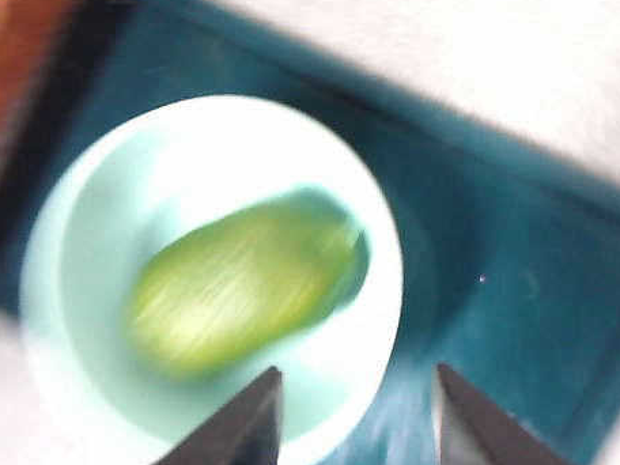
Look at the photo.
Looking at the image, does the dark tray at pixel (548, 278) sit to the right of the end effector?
yes

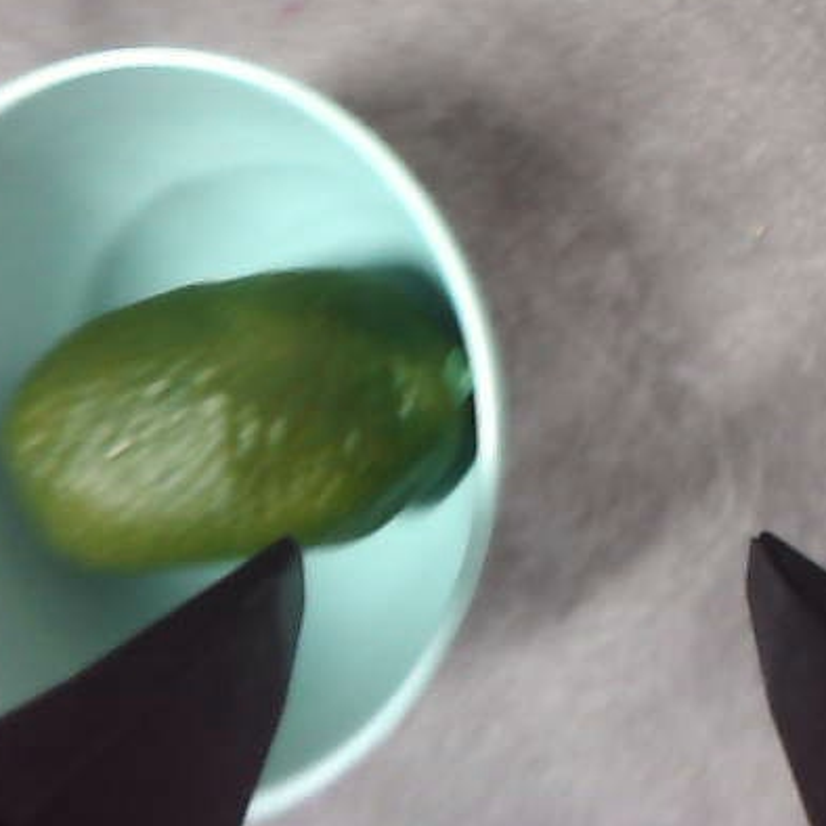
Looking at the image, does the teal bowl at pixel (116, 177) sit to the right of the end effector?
no

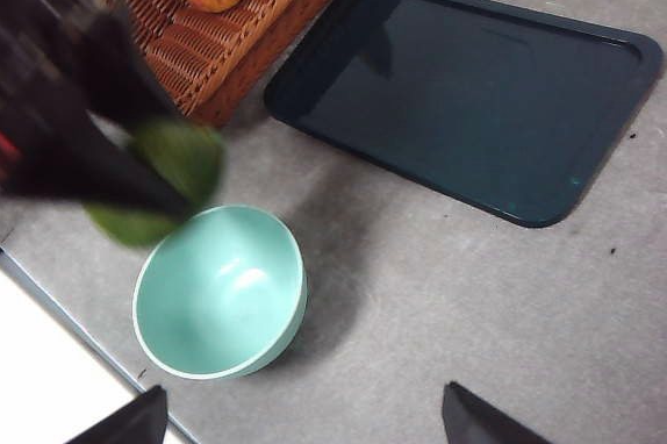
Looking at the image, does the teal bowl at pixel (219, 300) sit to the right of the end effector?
no

